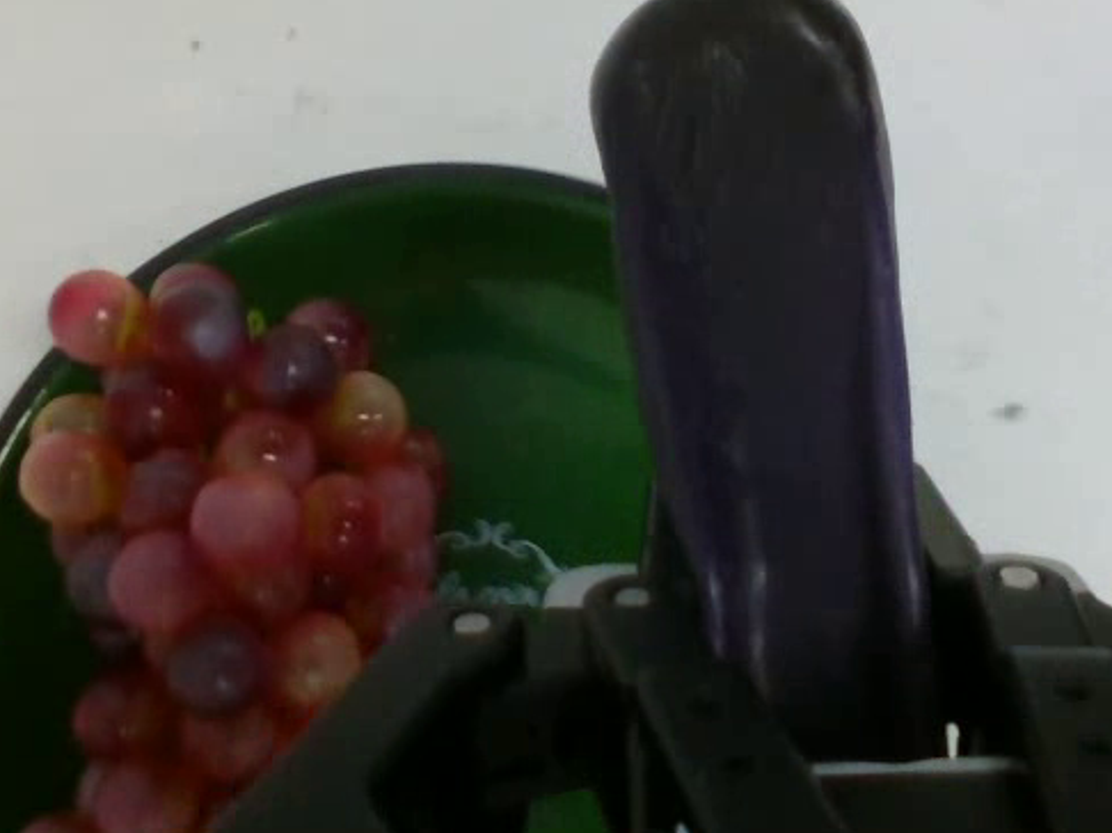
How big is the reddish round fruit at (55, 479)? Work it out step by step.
Real span ≈ 2.1 cm
Endpoints: (19, 479), (122, 479)
Span in the image = 122 - 19 = 103 px
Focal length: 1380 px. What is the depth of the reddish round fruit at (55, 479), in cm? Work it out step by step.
Depth = focal length × real span / span in the image = 1380 × 2.1 / 103 = 28.1 cm
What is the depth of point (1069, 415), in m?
0.34
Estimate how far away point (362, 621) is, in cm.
30.1
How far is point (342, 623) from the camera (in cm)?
29.6
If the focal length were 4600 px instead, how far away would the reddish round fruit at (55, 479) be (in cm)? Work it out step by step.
Depth = focal length × real span / span in the image = 4600 × 2.1 / 103 = 93.8 cm
